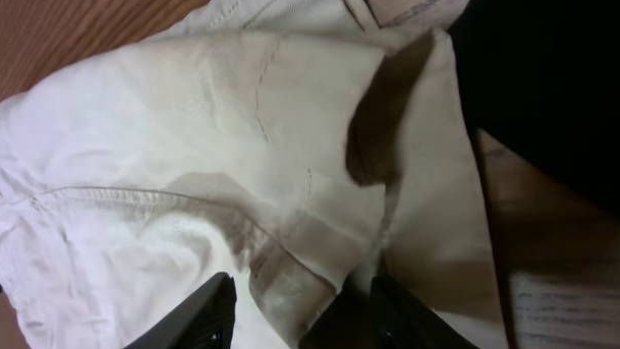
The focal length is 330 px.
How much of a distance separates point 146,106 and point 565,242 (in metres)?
0.129

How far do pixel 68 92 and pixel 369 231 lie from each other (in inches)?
5.14

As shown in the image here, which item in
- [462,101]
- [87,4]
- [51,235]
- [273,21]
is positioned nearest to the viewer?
[462,101]

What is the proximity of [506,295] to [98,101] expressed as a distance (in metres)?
0.155

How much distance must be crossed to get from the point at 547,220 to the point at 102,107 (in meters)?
0.151

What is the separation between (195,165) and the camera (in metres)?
0.129

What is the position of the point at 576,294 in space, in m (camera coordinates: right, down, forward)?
(0.067, 0.030, 0.085)

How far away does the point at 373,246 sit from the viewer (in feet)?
0.327

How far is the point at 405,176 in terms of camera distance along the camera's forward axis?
0.297ft

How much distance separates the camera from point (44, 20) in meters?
0.172

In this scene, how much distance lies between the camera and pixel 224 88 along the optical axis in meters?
0.084

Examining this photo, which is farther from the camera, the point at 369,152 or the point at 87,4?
the point at 87,4

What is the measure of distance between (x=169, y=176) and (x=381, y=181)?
0.309ft

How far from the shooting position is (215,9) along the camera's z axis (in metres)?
0.108

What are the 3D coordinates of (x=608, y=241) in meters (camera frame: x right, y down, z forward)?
(0.068, 0.015, 0.077)

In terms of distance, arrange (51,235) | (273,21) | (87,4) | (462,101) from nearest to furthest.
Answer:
1. (462,101)
2. (273,21)
3. (87,4)
4. (51,235)

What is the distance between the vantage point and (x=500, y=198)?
0.086 metres

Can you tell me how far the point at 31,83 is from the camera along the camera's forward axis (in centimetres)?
20.9

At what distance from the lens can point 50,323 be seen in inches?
11.92

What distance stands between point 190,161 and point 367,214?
7.4 cm

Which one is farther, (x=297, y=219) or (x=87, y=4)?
(x=87, y=4)

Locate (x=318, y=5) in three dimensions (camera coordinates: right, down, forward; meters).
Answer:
(0.002, -0.046, 0.090)

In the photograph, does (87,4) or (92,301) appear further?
(92,301)
